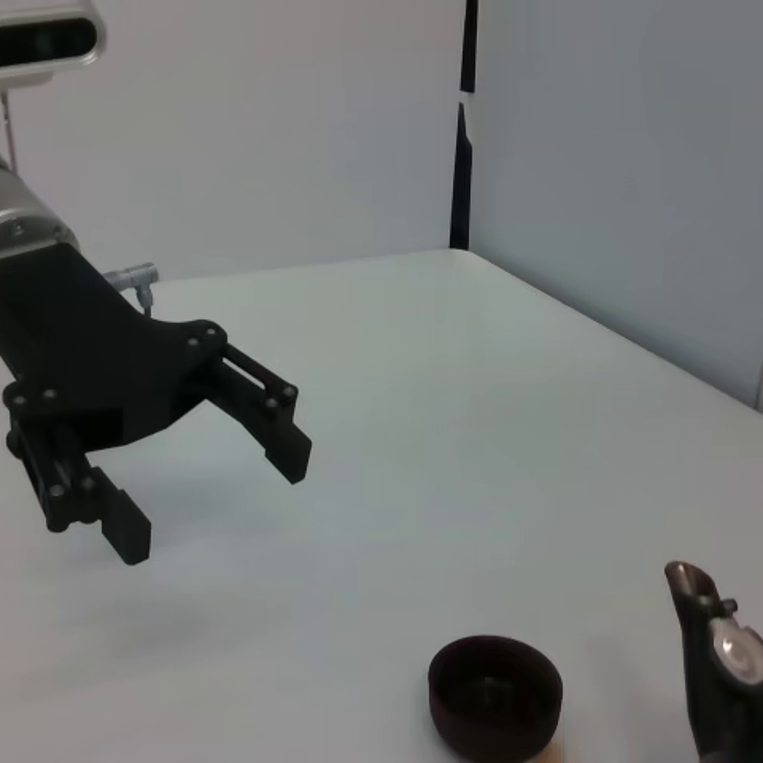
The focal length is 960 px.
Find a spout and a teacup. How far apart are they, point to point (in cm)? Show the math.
Spout: pixel (716, 658), depth ~ 30.6 cm
Teacup: pixel (493, 692), depth ~ 38.8 cm
Difference in the image plane ~ 7.0 cm
Depth difference = 38.8 - 30.6 = 8.2 cm
Total distance = sqrt(difference in the image plane**2 + depth difference**2) = sqrt(7.0**2 + 8.2**2) = 10.8 cm
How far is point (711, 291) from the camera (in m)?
0.683
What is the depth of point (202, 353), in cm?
38.7
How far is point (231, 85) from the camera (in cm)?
80.1
